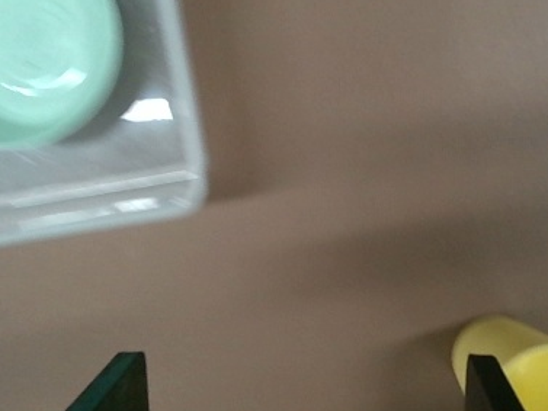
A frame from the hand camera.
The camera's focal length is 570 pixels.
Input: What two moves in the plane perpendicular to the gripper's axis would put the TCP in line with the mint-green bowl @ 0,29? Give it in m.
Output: 0.19 m left, then 0.14 m up.
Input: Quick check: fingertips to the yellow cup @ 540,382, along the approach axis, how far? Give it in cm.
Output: Approx. 19 cm.
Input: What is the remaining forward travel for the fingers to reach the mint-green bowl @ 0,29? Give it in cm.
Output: Approx. 18 cm.
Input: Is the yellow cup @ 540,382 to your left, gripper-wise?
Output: No.
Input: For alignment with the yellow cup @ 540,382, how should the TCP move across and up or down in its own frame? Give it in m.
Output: 0.14 m right, then 0.08 m down.
